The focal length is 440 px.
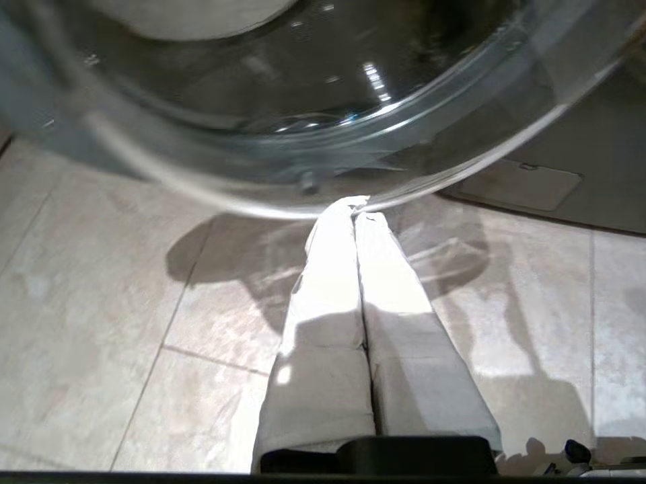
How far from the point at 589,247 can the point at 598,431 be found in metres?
0.30

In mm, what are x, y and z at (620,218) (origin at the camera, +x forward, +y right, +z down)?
(727, 485, -38)

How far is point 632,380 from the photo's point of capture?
0.66 metres

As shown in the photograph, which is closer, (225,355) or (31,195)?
(225,355)

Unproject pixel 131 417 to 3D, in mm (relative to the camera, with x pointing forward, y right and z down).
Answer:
(655, -290, 265)

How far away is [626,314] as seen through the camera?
70.6cm

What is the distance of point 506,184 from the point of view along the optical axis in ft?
2.35

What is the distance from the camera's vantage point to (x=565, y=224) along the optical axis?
779 millimetres

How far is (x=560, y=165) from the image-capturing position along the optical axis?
65.0 centimetres

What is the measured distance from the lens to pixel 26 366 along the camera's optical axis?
69.1 centimetres

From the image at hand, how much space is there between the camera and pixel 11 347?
2.312ft

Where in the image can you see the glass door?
(312, 101)

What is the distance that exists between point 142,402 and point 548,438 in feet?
1.97

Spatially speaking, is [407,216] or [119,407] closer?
[119,407]

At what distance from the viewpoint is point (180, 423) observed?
65.1 cm

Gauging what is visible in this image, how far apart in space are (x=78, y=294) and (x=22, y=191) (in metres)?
0.26

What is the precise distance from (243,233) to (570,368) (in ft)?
1.87
